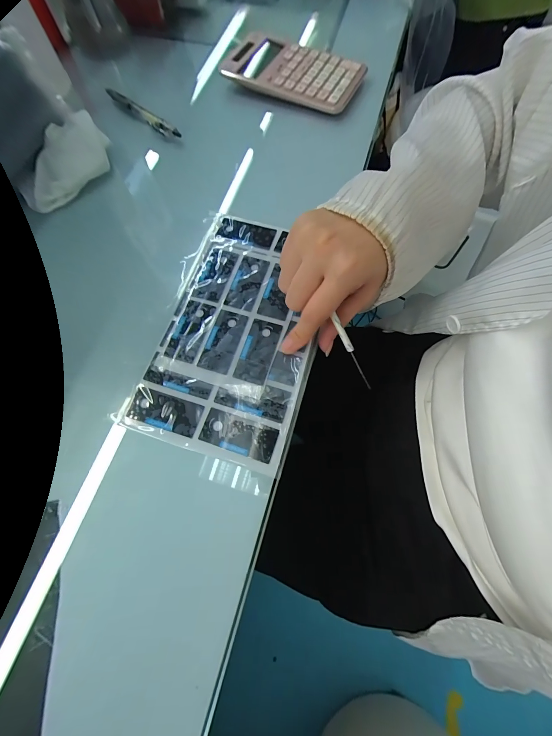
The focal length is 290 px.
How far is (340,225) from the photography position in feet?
0.672

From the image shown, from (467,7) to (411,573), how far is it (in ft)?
3.973

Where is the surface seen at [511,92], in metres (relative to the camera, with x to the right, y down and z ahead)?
(0.197, -0.231, 0.242)

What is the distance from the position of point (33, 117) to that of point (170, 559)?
843 millimetres

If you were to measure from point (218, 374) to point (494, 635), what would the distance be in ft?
0.940

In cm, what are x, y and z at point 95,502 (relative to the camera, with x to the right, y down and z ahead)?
(-49.4, 37.0, 79.1)

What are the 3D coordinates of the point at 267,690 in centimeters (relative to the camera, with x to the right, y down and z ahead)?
(-2.0, 80.1, 71.7)

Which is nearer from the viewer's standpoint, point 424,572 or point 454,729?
point 424,572

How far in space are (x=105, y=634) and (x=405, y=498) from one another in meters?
0.615

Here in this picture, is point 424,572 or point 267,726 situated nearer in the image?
point 424,572

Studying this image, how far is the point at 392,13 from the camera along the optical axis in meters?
0.488

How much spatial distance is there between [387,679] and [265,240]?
107.0 centimetres

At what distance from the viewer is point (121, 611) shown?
58.4 cm

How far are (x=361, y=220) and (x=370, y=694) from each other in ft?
3.547

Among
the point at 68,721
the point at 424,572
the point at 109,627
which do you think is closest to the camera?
the point at 424,572

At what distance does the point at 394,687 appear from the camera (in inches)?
28.76

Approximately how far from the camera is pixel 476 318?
231 millimetres

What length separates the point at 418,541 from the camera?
37.6cm

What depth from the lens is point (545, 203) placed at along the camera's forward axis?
0.802ft

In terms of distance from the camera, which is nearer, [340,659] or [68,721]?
[68,721]

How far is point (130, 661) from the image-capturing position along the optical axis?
0.515 m

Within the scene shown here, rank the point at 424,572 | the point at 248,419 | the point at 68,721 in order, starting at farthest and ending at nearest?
the point at 68,721 → the point at 424,572 → the point at 248,419

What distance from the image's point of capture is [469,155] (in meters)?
0.235
